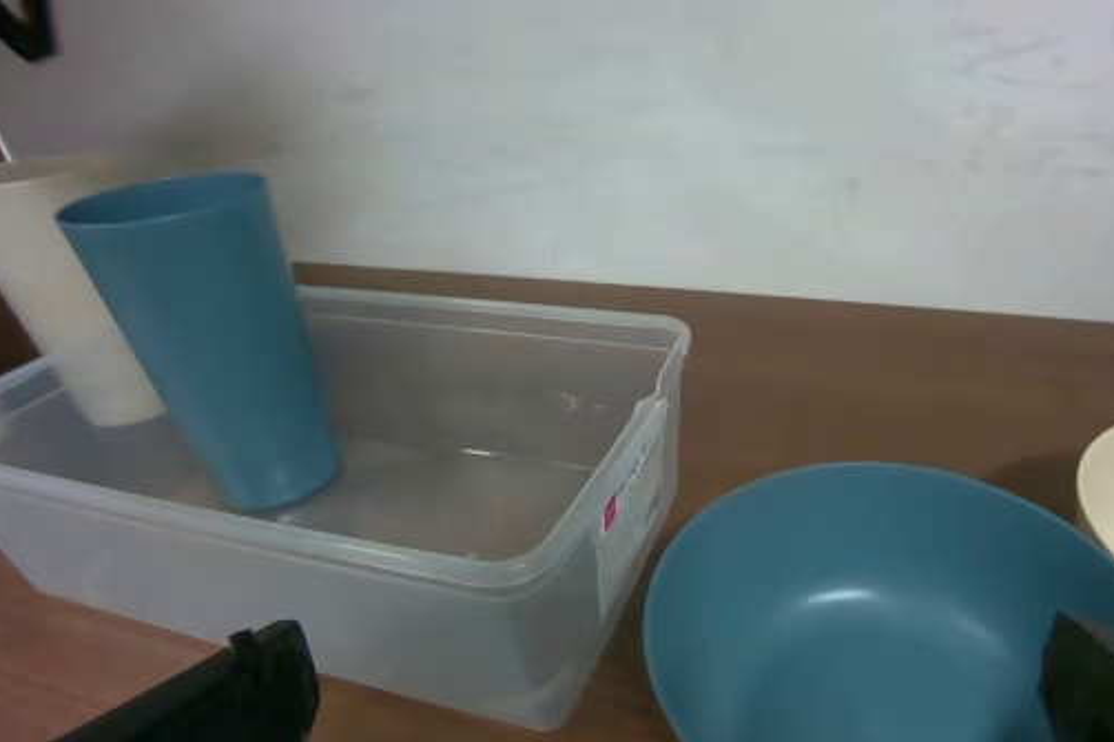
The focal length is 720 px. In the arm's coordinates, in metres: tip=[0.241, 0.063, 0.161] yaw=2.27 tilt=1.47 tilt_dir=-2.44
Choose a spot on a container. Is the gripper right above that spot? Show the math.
Container: at (452, 568)
Where the gripper would land: below the picture
Error right in the picture ~ -0.069 m
Error up in the picture ~ 0.103 m
Picture right, in the arm's axes = (cos(yaw), sin(yaw)) = (cos(2.27), sin(2.27)) = (-0.644, 0.765)
Picture up, in the arm's axes = (-sin(yaw), cos(yaw)) = (-0.765, -0.644)
Move = error right * picture right + error up * picture up = -0.069 * (-0.644, 0.765) + 0.103 * (-0.765, -0.644) = (-0.034, -0.119) m
Goal = tip + move = (0.241, 0.063) + (-0.034, -0.119) = (0.207, -0.056) m
Length of the move = sqrt((-0.034)**2 + (-0.119)**2) = 0.124 m
Lined up (within 0.02 m)? 0.124 >= 0.02, so no
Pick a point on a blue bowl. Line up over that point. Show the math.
Blue bowl: at (860, 590)
Where the gripper would land: below the picture
Error right in the picture ~ 0.079 m
Error up in the picture ~ 0.164 m
Picture right, in the arm's axes = (cos(yaw), sin(yaw)) = (cos(2.27), sin(2.27)) = (-0.644, 0.765)
Picture up, in the arm's axes = (-sin(yaw), cos(yaw)) = (-0.765, -0.644)
Move = error right * picture right + error up * picture up = 0.079 * (-0.644, 0.765) + 0.164 * (-0.765, -0.644) = (-0.176, -0.045) m
Goal = tip + move = (0.241, 0.063) + (-0.176, -0.045) = (0.065, 0.018) m
Length of the move = sqrt((-0.176)**2 + (-0.045)**2) = 0.182 m
Lined up already (within 0.02 m)? 0.182 >= 0.02, so no
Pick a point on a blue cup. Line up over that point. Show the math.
Blue cup: at (176, 244)
Where the gripper would land: below the picture
Error right in the picture ~ -0.215 m
Error up in the picture ~ 0.241 m
Picture right, in the arm's axes = (cos(yaw), sin(yaw)) = (cos(2.27), sin(2.27)) = (-0.644, 0.765)
Picture up, in the arm's axes = (-sin(yaw), cos(yaw)) = (-0.765, -0.644)
Move = error right * picture right + error up * picture up = -0.215 * (-0.644, 0.765) + 0.241 * (-0.765, -0.644) = (-0.046, -0.320) m
Goal = tip + move = (0.241, 0.063) + (-0.046, -0.320) = (0.195, -0.257) m
Length of the move = sqrt((-0.046)**2 + (-0.320)**2) = 0.323 m
Lined up already (within 0.02 m)? 0.323 >= 0.02, so no
